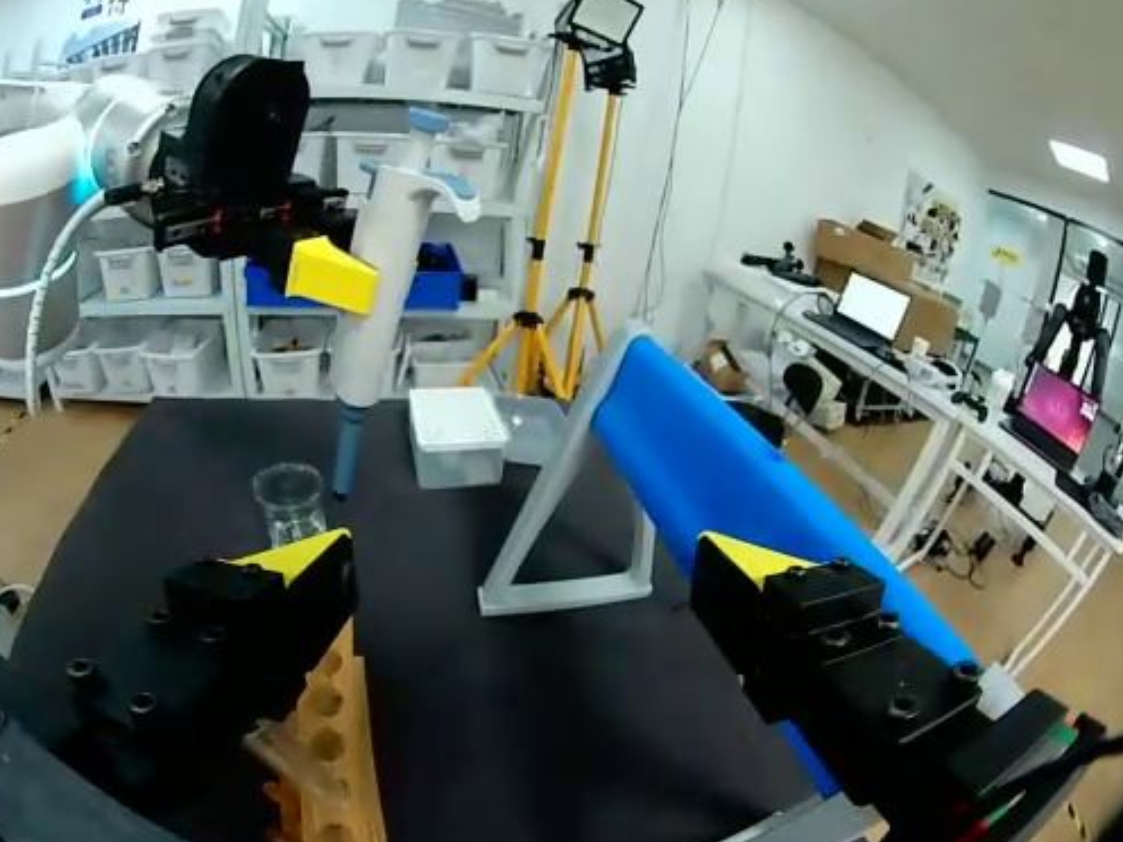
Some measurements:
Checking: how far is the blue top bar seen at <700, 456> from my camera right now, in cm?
21.1
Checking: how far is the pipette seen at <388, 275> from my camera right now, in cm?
19.7
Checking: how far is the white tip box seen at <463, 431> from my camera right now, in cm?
54.0
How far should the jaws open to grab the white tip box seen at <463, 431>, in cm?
11.2
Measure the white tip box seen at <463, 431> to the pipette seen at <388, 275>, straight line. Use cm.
36.0
